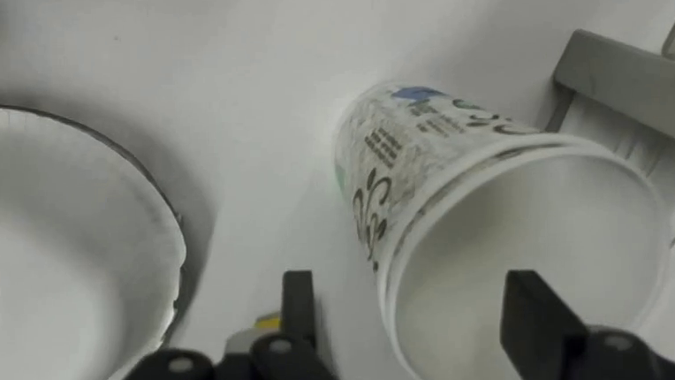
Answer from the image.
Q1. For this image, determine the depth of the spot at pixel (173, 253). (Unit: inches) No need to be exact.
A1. Somewhere near 11 in.

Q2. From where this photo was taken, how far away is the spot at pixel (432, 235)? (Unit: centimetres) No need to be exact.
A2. 20 cm.

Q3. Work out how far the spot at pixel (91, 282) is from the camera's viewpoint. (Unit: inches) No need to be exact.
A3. About 9 in from the camera.

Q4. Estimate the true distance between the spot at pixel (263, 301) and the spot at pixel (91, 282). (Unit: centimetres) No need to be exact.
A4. About 10 cm apart.

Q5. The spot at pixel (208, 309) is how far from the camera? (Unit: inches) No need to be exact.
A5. I'd estimate 12 in.

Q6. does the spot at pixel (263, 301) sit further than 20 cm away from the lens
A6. yes

